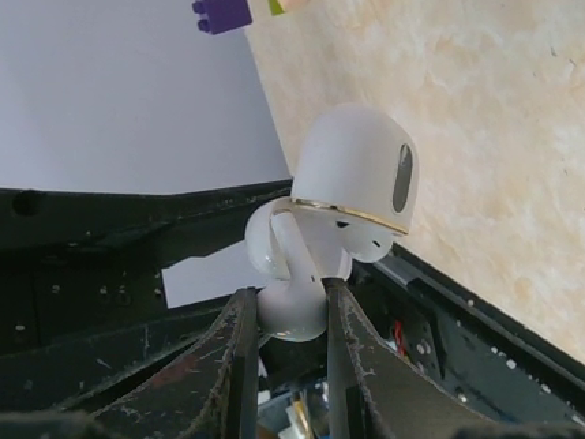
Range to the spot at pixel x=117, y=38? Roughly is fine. 73cm.
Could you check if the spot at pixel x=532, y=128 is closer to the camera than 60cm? Yep.
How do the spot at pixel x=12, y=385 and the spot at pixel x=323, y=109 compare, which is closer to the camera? The spot at pixel x=12, y=385.
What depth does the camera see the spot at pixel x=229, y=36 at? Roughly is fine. 76cm.
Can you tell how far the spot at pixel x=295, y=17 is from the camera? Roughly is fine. 54cm.
